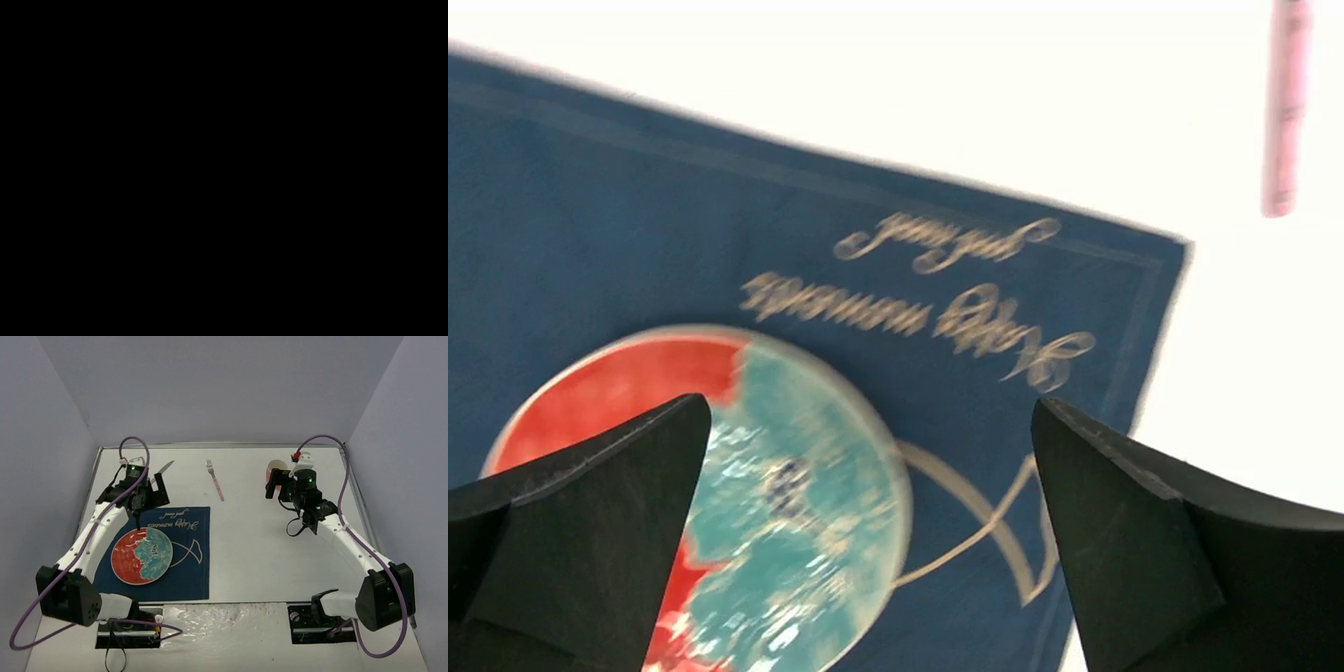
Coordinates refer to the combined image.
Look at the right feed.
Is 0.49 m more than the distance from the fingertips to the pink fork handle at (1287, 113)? Yes
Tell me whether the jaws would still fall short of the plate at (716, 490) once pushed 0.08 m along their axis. No
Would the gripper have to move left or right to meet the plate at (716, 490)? left
